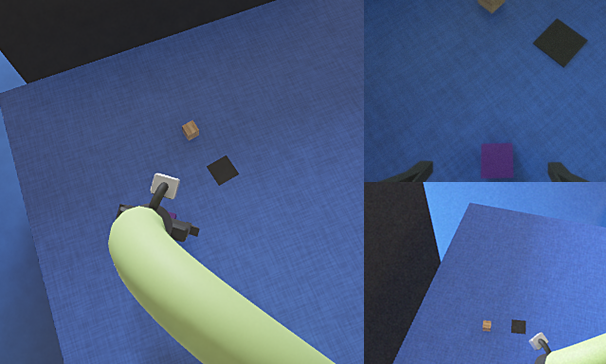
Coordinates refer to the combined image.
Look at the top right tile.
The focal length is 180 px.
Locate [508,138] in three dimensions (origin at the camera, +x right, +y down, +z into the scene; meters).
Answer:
(0.028, 0.054, 0.208)

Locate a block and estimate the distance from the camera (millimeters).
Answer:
(497, 160), 175 millimeters

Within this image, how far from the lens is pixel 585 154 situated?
193 millimetres

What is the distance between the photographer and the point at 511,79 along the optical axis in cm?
22.6

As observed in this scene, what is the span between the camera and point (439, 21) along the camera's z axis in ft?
0.853

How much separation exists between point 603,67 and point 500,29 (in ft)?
0.467

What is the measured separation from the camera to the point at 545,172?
19.4 cm

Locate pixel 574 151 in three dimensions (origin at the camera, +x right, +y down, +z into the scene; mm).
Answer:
(100, 67, 196)

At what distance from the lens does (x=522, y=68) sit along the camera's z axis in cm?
22.8

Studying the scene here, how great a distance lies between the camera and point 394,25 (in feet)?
0.873

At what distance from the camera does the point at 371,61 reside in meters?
0.255

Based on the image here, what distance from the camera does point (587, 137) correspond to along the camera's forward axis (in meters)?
0.198

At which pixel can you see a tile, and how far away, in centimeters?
(560, 42), 22.8 centimeters
